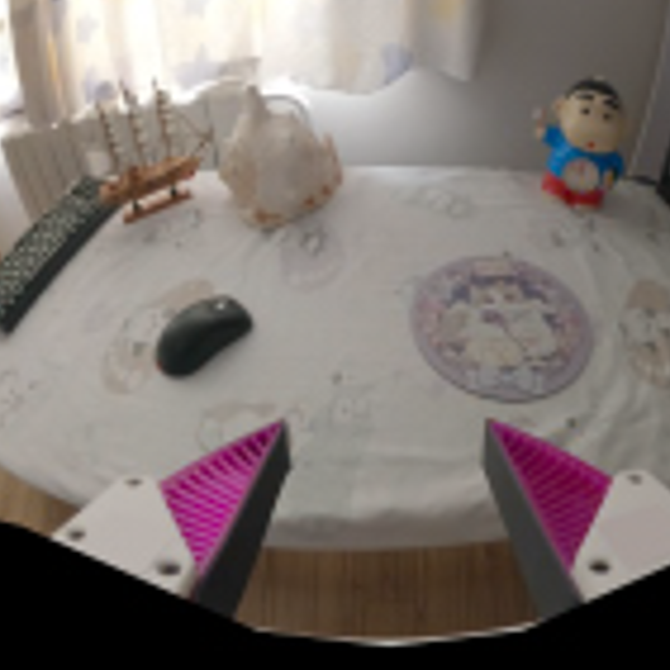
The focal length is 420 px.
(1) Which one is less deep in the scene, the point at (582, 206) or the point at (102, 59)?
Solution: The point at (582, 206).
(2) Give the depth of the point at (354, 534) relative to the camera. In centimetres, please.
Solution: 36.2 cm.
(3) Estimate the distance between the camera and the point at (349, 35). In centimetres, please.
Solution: 62.0 cm.
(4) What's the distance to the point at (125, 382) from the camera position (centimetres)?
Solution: 44.8 cm.
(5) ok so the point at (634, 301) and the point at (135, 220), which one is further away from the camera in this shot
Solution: The point at (135, 220).
